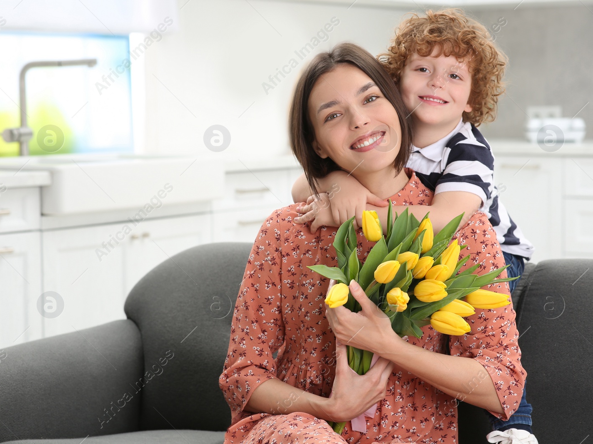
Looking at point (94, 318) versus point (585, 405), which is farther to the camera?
point (94, 318)

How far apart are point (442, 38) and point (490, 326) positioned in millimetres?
554

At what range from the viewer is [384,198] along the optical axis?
1.29 meters

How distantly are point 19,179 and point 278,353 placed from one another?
150 cm

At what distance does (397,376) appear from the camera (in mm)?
1215

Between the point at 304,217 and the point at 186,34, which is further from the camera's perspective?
the point at 186,34

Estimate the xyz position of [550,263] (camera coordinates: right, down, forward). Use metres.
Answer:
(0.56, 0.09, 1.50)

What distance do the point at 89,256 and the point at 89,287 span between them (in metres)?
0.13

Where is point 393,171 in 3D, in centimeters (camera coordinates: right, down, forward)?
(18, -10, 129)

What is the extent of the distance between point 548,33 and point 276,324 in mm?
4057

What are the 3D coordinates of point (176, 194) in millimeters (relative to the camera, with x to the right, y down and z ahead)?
(-509, -118, 2876)

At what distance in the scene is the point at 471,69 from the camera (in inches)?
53.5

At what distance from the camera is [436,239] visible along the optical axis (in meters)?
1.07

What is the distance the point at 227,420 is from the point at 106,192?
1.28m

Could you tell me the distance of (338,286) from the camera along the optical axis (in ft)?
3.31

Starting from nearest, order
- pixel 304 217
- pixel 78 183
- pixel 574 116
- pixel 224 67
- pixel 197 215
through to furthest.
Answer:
1. pixel 304 217
2. pixel 78 183
3. pixel 197 215
4. pixel 224 67
5. pixel 574 116

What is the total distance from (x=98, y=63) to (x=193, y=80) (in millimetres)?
484

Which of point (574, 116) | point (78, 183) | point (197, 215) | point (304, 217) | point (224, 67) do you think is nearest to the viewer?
point (304, 217)

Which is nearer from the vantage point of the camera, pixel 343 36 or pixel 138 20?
pixel 138 20

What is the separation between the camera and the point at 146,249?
2885 millimetres

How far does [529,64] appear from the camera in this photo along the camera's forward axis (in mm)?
4728

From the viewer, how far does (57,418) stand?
1538 mm

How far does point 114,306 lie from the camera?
2.81m
